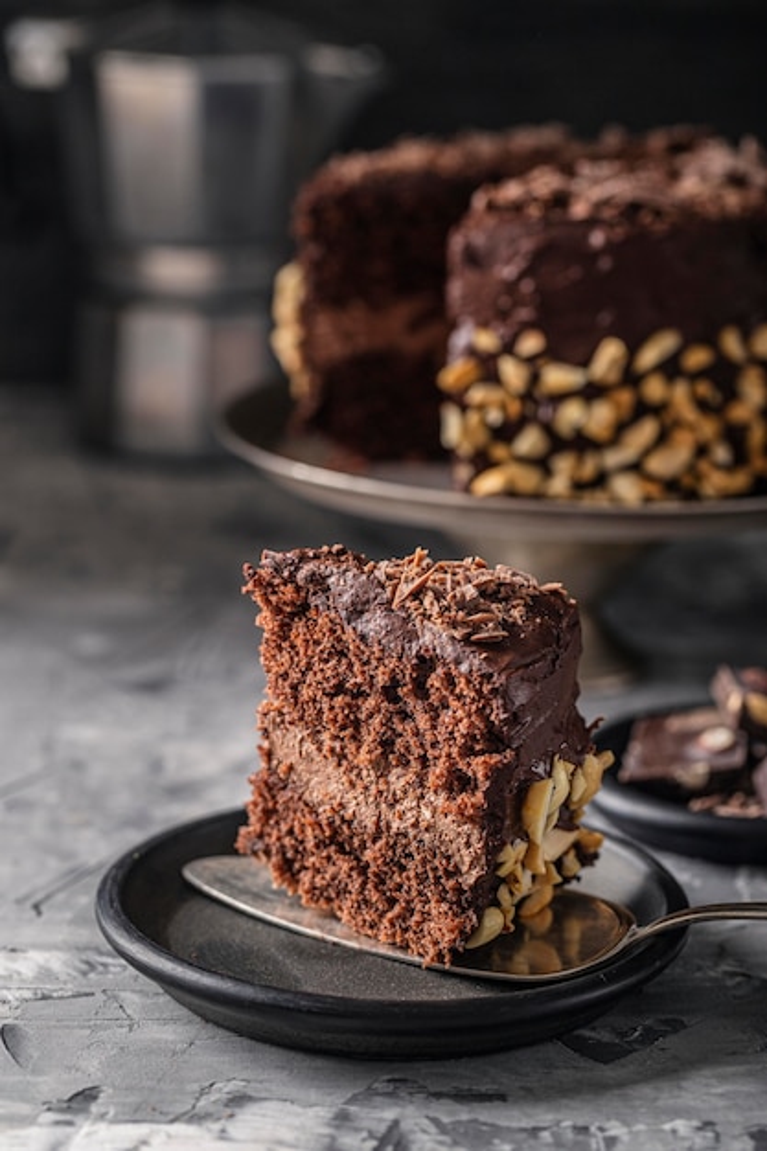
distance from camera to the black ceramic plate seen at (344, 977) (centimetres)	74.8
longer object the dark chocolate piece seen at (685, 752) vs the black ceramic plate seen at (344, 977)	black ceramic plate
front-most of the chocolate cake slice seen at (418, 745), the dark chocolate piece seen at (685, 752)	chocolate cake slice
